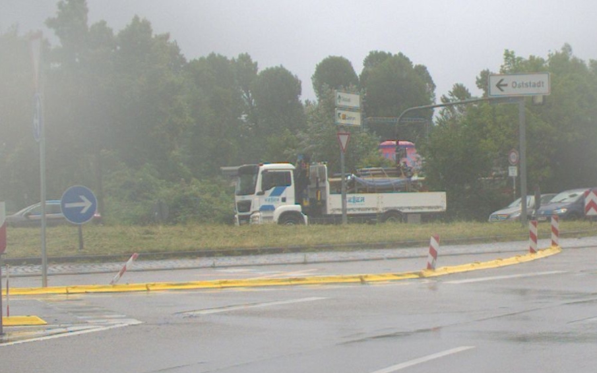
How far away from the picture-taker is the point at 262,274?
103ft

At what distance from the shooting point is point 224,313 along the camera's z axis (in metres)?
23.4

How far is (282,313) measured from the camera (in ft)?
76.7

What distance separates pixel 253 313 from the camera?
23282mm

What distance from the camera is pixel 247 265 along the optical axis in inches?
1298

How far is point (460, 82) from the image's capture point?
4603 cm

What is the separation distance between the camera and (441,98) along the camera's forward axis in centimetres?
4581

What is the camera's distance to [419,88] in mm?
45609

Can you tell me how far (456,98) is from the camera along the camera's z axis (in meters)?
45.6
